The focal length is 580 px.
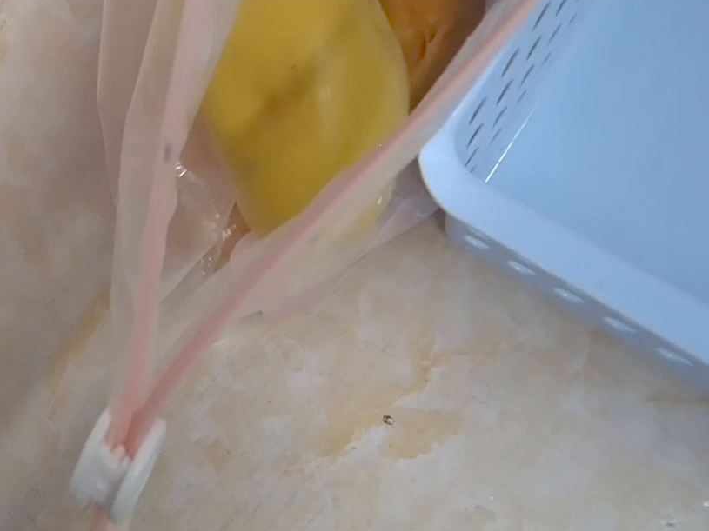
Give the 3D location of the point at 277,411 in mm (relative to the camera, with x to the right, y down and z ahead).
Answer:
(-31, 53, 229)

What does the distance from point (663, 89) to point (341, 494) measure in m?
0.175

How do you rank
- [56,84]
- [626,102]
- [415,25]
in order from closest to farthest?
[415,25], [626,102], [56,84]

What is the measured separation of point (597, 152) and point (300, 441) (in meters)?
0.143

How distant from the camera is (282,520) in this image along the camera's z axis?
22.0 centimetres

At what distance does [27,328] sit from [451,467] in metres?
0.183

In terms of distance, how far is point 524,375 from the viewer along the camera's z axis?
22.9 centimetres

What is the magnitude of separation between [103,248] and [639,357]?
20.4 cm

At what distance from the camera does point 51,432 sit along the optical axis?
0.230 m

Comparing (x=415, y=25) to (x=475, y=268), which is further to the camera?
(x=475, y=268)

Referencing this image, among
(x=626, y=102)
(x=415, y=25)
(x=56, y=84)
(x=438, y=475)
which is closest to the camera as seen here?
(x=415, y=25)

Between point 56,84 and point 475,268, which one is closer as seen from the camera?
point 475,268

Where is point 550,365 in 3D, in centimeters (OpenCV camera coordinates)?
(6.1, 3.2, 22.9)

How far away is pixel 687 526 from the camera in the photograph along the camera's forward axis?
21.8 cm

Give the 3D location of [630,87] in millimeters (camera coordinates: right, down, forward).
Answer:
(91, -60, 246)

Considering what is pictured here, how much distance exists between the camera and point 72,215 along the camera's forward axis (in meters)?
0.251

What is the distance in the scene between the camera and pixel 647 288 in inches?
6.08

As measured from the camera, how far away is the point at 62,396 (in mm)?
233

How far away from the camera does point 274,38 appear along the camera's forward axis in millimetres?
154

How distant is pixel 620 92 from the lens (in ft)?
0.809

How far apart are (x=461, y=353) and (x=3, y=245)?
207mm
